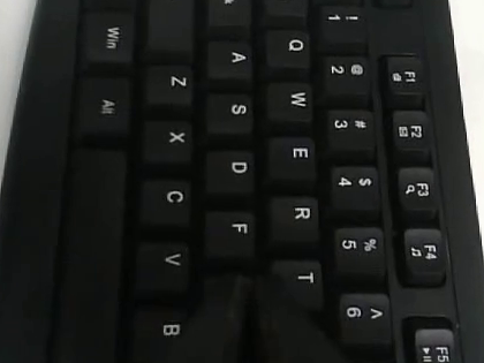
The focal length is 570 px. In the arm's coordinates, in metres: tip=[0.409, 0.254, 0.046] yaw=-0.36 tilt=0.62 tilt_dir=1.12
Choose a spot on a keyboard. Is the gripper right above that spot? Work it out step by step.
Keyboard: at (235, 110)
Spot straight below the gripper: (234, 343)
Offset right in the picture ≈ 0.000 m
Offset up in the picture ≈ 0.069 m
Picture right, in the arm's axes = (cos(yaw), sin(yaw)) = (cos(-0.36), sin(-0.36)) = (0.936, -0.352)
Picture up, in the arm's axes = (-sin(yaw), cos(yaw)) = (0.352, 0.936)
Move = offset right · picture right + offset up · picture up = 0.000 · (0.936, -0.352) + 0.069 · (0.352, 0.936) = (0.024, 0.065) m
New position = tip + move = (0.409, 0.254) + (0.024, 0.065) = (0.433, 0.319) m
Length of the move = √(0.024² + 0.065²) = 0.069 m
Lined up (within 0.02 m)? 0.069 ≥ 0.02, so no
